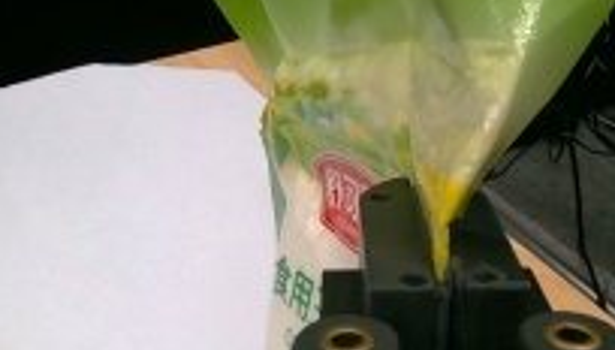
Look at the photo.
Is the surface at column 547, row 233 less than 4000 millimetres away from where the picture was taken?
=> Yes.
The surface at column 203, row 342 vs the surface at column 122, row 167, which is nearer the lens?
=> The surface at column 203, row 342.
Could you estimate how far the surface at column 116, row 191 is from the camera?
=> 484 millimetres.
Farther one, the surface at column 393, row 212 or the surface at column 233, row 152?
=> The surface at column 233, row 152.
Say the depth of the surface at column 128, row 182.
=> 492 millimetres.
